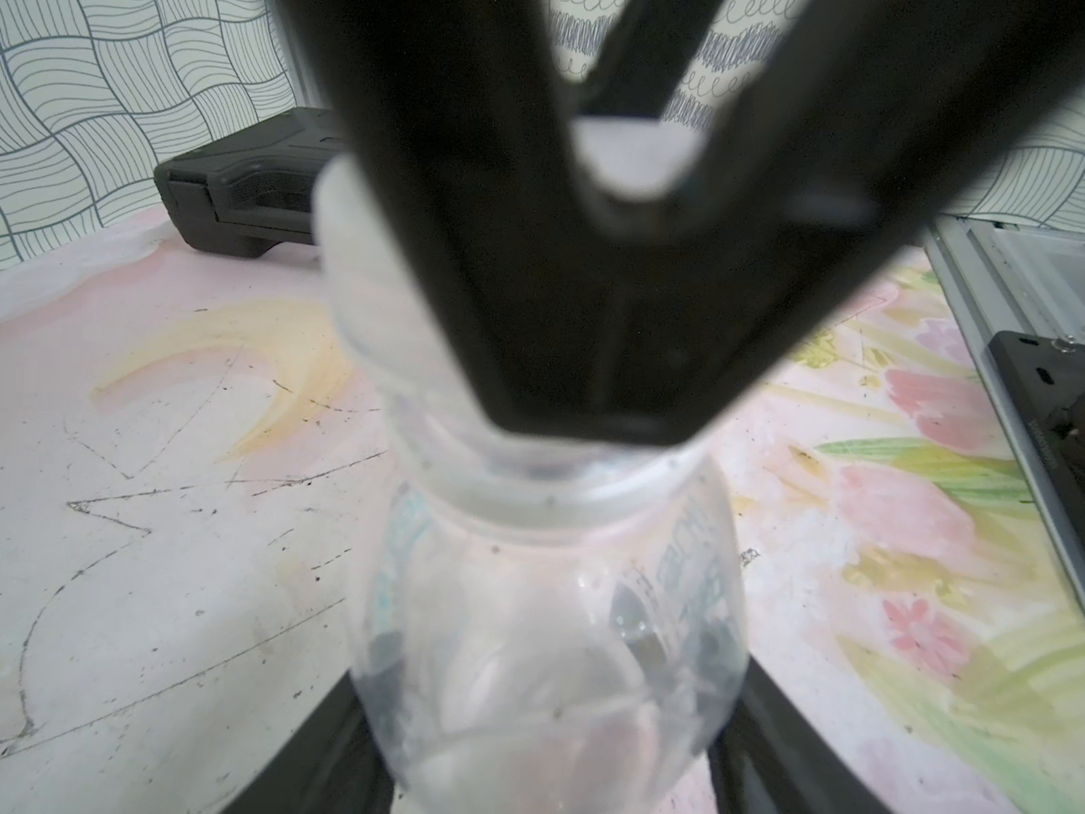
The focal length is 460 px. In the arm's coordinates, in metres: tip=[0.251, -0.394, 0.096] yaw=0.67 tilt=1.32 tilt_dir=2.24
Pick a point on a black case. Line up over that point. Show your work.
Black case: pixel (236, 188)
Going straight down, the gripper lands at: (560, 767)
Error right in the picture: about -0.238 m
Error up in the picture: about 0.321 m
Picture right, in the arm's axes = (cos(yaw), sin(yaw)) = (cos(0.67), sin(0.67)) = (0.784, 0.621)
Picture up, in the arm's axes = (-sin(yaw), cos(yaw)) = (-0.621, 0.784)
Move = error right * picture right + error up * picture up = -0.238 * (0.784, 0.621) + 0.321 * (-0.621, 0.784) = (-0.386, 0.104) m
New position = tip + move = (0.251, -0.394) + (-0.386, 0.104) = (-0.135, -0.290) m
Distance to move = sqrt((-0.386)^2 + 0.104^2) = 0.400 m
Lined up already (within 0.02 m)? 0.400 >= 0.02, so no
